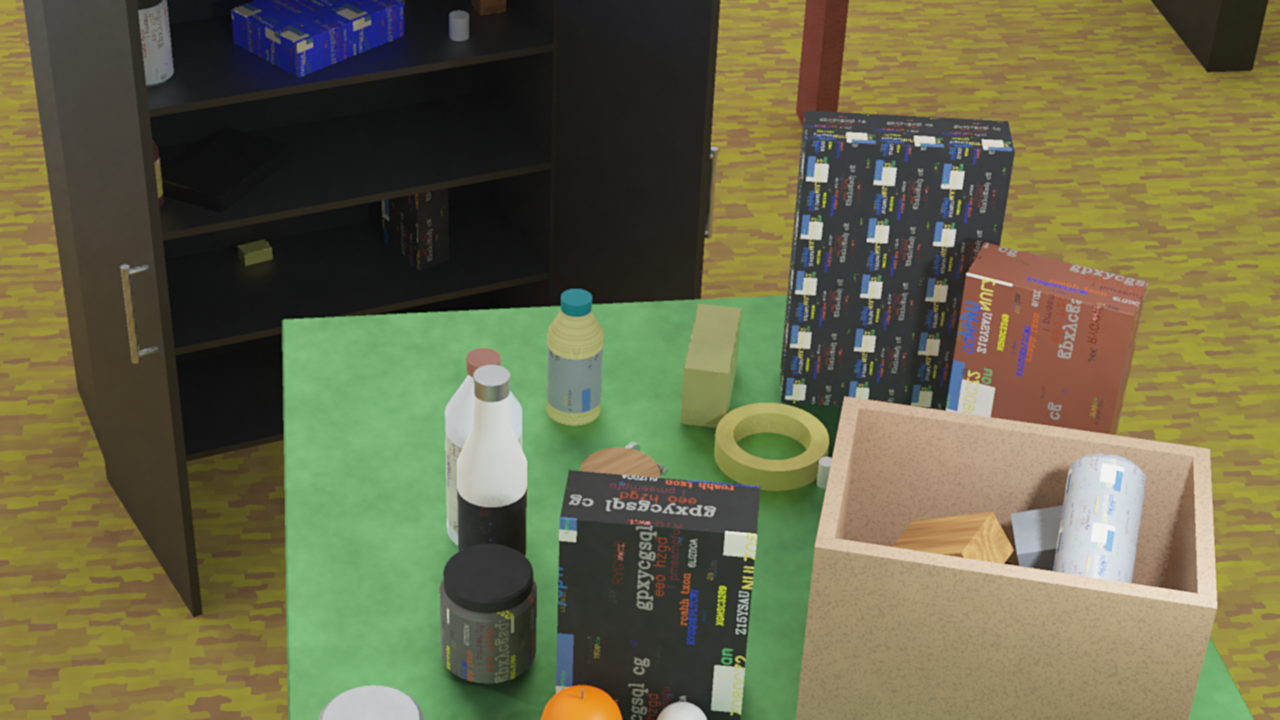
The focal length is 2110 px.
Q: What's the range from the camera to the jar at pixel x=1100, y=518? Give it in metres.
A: 1.64
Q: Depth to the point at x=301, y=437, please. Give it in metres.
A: 2.05
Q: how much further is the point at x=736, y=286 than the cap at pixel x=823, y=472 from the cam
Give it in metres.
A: 1.81
